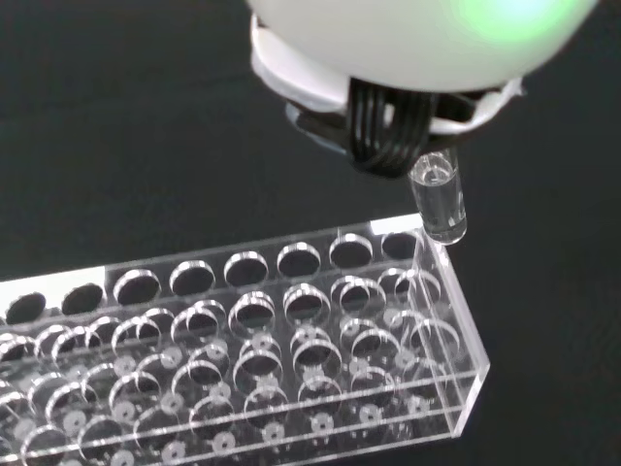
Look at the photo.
Tell me if the point at [104, 279] is beyond 0.2 meters from the camera.
A. Yes
B. No
Answer:
A
Tell me if the point at [150, 240] is beyond 0.8 meters from the camera.
A. Yes
B. No
Answer:
B
Tell me if the point at [2, 410] is beyond 0.2 meters from the camera.
A. No
B. Yes
Answer:
B
Tell me if the point at [599, 227] is beyond 0.66 meters from the camera.
A. No
B. Yes
Answer:
A
Tell me if the point at [251, 352] is beyond 0.7 meters from the camera.
A. No
B. Yes
Answer:
A
Tell me if the point at [330, 441] is beyond 0.18 meters from the camera.
A. Yes
B. No
Answer:
A
What's the camera's distance to the point at [329, 438]?
A. 1.016 meters
B. 0.289 meters
C. 0.542 meters
D. 0.154 meters
Answer:
B
